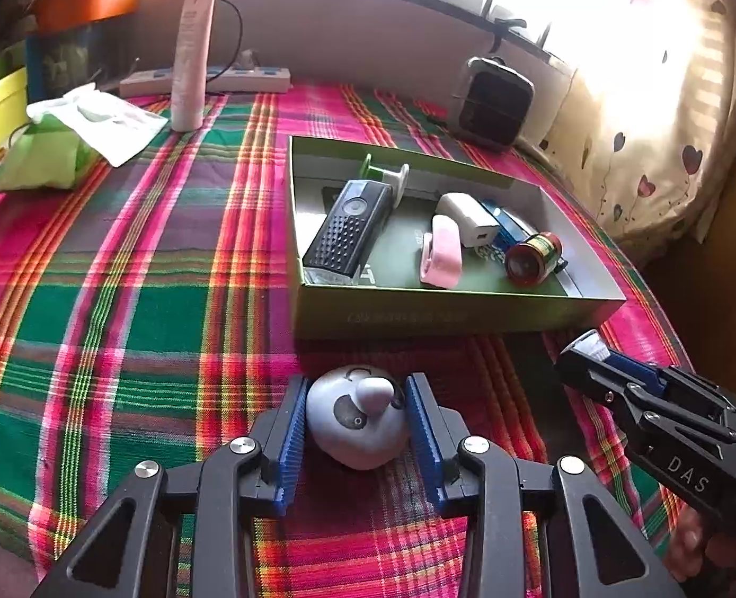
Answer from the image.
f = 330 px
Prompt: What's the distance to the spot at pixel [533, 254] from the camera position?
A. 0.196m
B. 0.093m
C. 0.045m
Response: A

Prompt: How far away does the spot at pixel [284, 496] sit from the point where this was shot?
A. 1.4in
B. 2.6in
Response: B

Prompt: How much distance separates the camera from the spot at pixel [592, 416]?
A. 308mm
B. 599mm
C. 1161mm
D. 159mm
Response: D

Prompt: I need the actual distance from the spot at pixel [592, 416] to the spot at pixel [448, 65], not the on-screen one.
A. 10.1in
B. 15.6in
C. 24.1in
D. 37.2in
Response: C

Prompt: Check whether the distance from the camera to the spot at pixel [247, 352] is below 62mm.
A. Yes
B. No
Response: B

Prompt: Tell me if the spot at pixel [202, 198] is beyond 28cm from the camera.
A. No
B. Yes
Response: A

